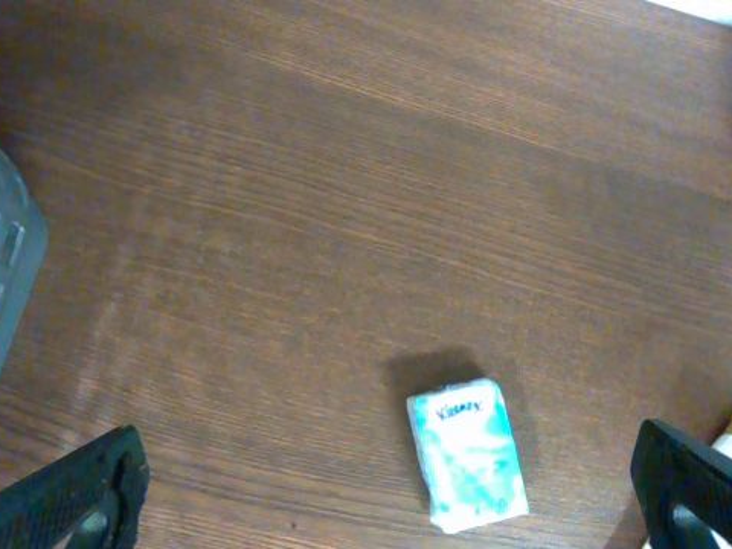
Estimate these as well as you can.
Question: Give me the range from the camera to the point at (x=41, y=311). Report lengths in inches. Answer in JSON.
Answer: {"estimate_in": 11.8}

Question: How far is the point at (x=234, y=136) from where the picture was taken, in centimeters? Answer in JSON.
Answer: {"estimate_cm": 33.2}

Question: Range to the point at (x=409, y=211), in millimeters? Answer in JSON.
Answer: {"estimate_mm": 329}

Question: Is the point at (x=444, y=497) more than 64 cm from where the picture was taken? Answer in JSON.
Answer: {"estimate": false}

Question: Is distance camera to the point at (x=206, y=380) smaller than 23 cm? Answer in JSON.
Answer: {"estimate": false}

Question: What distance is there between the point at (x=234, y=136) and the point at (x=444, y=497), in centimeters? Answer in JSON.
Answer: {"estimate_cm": 25.8}

